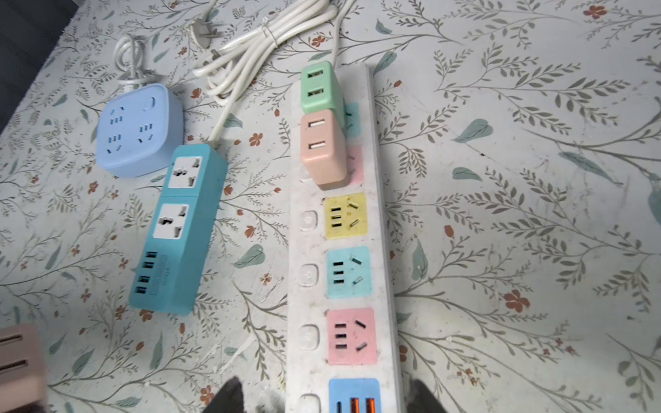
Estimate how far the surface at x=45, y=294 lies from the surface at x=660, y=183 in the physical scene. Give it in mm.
588 mm.
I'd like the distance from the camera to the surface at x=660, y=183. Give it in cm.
21.5 cm.
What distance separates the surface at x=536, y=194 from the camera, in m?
0.235 m.
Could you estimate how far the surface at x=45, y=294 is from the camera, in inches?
13.7 in.
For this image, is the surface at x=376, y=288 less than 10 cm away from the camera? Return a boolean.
False
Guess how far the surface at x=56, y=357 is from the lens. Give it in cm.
30.9 cm.
